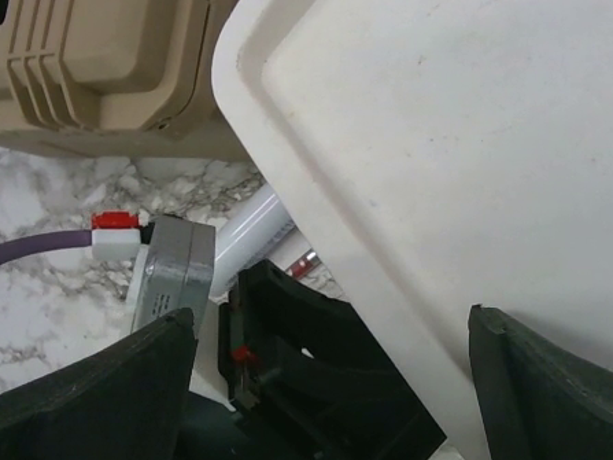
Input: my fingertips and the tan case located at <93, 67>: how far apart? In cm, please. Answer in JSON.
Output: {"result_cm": 24.6}
